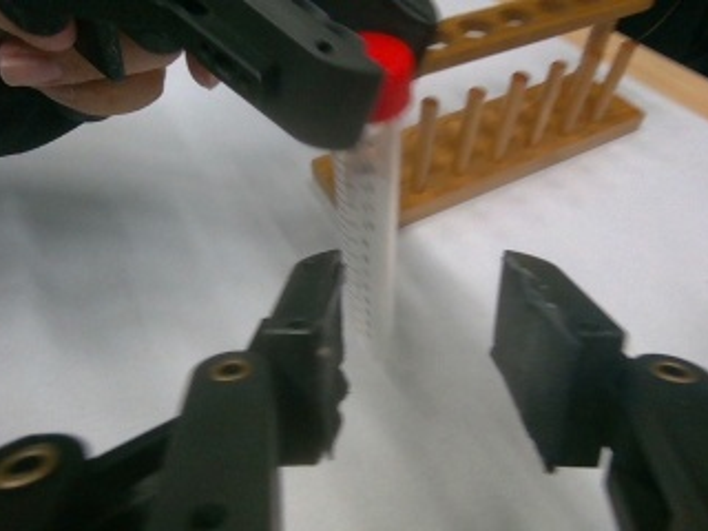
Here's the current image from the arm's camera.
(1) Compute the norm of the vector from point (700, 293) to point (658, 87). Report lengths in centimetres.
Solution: Just about 26.2 centimetres.
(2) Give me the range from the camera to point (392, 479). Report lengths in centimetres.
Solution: Depth: 20.0 centimetres.
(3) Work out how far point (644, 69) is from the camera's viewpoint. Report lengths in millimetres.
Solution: Point (644, 69) sits about 447 millimetres away.
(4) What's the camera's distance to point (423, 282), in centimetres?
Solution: Point (423, 282) sits about 26.6 centimetres away.
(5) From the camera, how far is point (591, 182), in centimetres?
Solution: Around 31.6 centimetres.
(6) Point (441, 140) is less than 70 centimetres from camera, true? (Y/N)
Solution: Y
